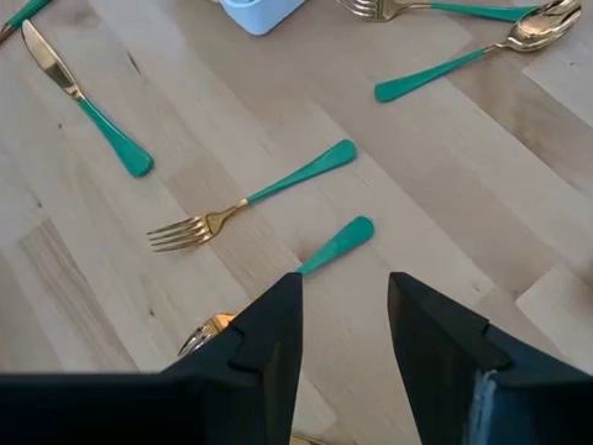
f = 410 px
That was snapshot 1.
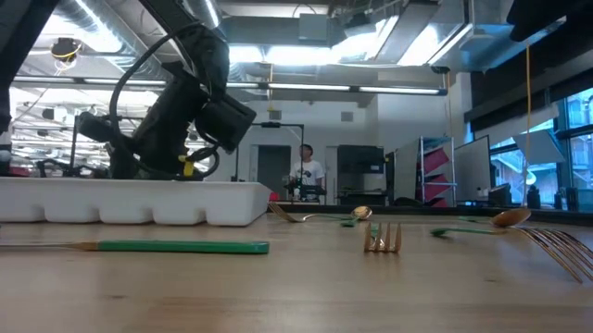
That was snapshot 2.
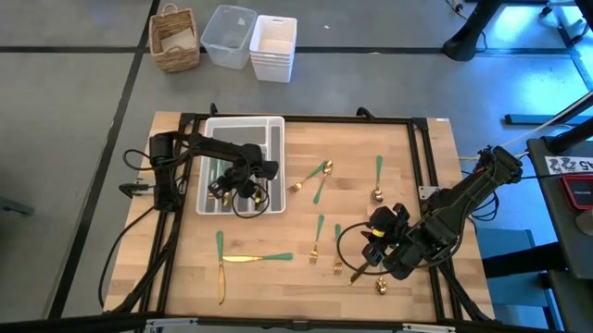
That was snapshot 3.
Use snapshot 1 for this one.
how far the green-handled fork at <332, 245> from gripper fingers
19.8 cm.
